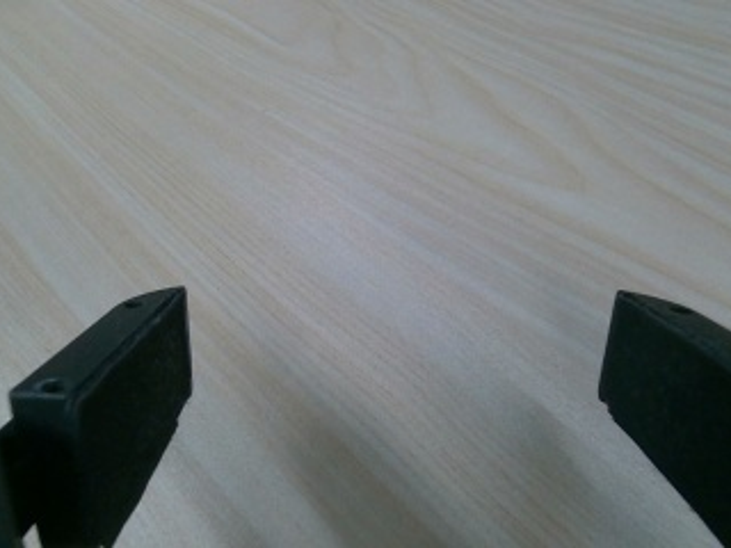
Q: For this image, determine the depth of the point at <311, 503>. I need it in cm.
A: 11.4 centimeters
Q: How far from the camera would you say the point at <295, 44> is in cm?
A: 19.6 centimeters
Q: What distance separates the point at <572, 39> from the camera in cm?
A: 18.4 centimeters
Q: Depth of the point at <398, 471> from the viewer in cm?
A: 11.6 centimeters
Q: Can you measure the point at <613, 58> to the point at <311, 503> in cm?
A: 17.5 centimeters
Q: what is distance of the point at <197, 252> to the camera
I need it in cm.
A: 15.1 centimeters
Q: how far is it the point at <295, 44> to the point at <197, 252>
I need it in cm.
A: 9.9 centimeters
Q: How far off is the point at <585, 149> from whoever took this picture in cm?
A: 15.8 centimeters
